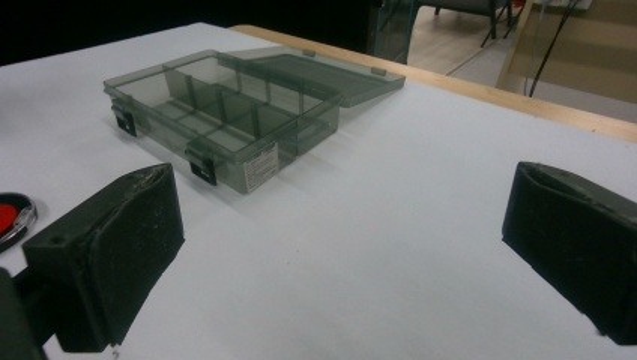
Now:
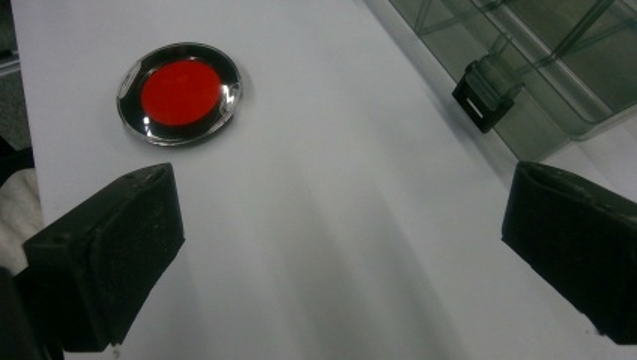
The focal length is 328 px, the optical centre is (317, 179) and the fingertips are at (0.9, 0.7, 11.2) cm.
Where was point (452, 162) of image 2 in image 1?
[197, 207]
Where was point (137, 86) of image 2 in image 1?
out of view
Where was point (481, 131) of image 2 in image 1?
[213, 185]
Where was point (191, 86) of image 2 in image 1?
out of view
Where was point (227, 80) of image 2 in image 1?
[22, 206]
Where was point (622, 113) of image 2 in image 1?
[266, 138]
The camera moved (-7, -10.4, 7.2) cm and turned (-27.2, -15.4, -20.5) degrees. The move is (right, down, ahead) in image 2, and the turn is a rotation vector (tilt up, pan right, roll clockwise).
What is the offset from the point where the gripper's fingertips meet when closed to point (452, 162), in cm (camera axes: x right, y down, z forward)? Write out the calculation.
Match in image 1: (197, 207)
Lens distortion: small
Without the rotation = (197, 207) rotated by (27.2, 15.4, 20.5) degrees = (310, 19)
Shift in y = 19 - 162 = -143 px
Pixels from centre = 19 - 179 = -160 px
Depth = (focal length × move down - pixels from centre × move ahead) / shift = (328 × (-10.4) - (-160) × 7.2) / (-143) = (-3411.2 - (-1152)) / (-143) = -2259.2 / (-143) = 15.8 cm
Right of the camera = (x - centre x) × depth / focal length = (452 - 317) × 15.8 / 328 = 6.5 cm
Down from the camera = (y - centre y) × depth / focal length = (162 - 179) × 15.8 / 328 = -0.8 cm
Offset = (right, down, depth) - fingertips = (6.5, -0.8, 15.8) - (0.9, 0.7, 11.2) = (5.6, -1.5, 4.6) cm
If I closed now, would that point be between the fingertips? no
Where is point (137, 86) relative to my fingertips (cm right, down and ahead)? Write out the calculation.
Match in image 1: out of view, so can't triangulate
Estimated depth ≈ 16.3 cm
Right of the camera ≈ -9.1 cm
Down from the camera ≈ -4.7 cm
Offset = (right, down, depth) - fingertips = (-9.1, -4.7, 16.3) - (0.9, 0.7, 11.2) = (-10.0, -5.4, 5.1) cm
If I closed now, would that point be between the fingertips? no
